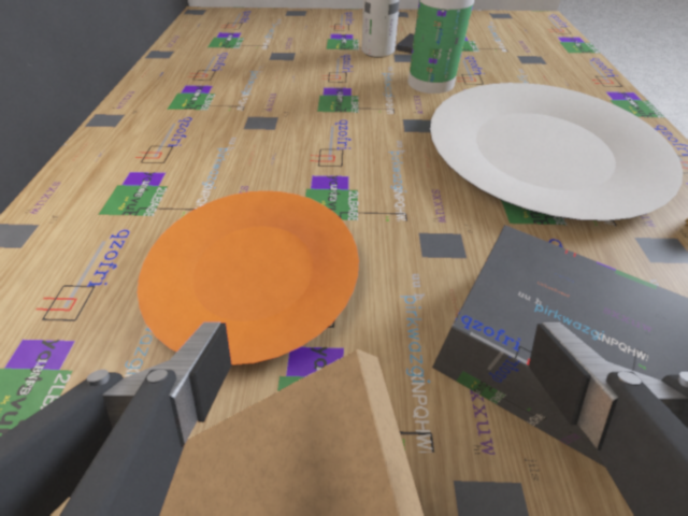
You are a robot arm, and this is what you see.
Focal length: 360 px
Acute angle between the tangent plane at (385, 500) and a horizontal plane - 37 deg
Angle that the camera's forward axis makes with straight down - 39 deg
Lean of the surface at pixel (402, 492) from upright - 37 deg
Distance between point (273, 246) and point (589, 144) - 38.2 centimetres
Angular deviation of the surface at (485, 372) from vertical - 0 deg
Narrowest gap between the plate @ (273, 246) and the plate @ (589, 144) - 13.5 centimetres
